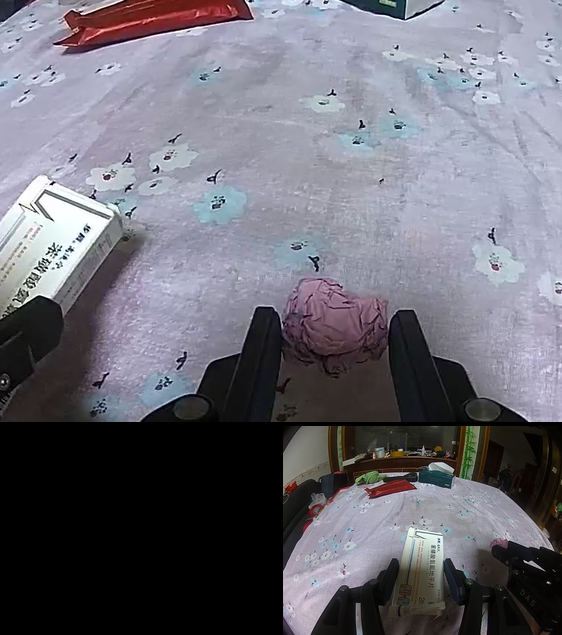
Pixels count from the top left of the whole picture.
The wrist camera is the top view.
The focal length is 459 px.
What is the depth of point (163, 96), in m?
0.28
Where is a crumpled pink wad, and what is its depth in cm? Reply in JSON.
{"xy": [334, 321], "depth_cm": 11.5}
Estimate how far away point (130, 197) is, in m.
0.22
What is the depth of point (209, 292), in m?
0.18
